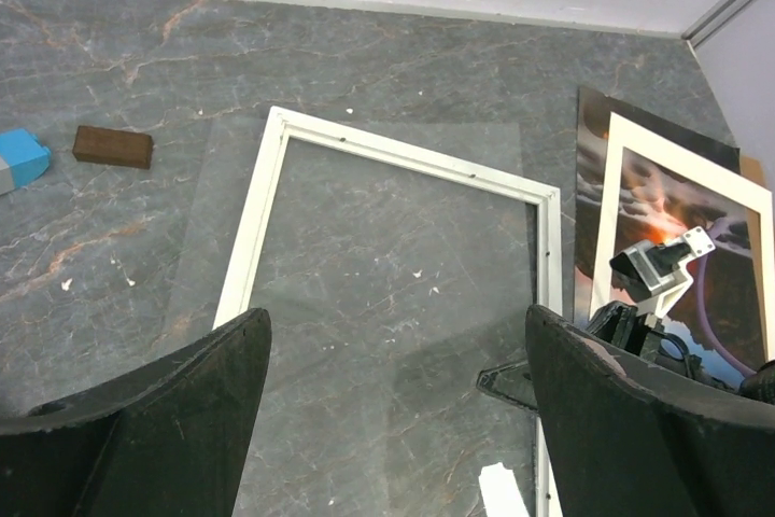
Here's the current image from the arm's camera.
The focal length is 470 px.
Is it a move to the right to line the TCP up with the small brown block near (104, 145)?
No
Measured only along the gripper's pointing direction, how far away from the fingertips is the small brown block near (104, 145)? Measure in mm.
Roughly 265 mm.
